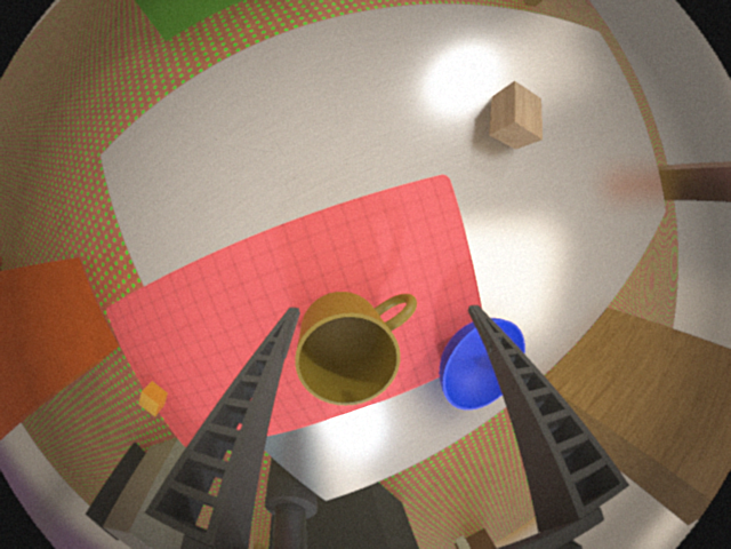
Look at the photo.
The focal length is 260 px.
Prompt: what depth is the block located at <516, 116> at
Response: The camera depth at the block located at <516, 116> is 22.0 centimeters.

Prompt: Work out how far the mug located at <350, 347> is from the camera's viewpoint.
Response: The mug located at <350, 347> sits 27.7 centimeters from the camera.

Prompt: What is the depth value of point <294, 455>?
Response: Point <294, 455> is at a depth of 29.3 centimeters.

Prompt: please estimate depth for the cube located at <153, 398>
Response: The range from the camera to the cube located at <153, 398> is 22.3 centimeters.

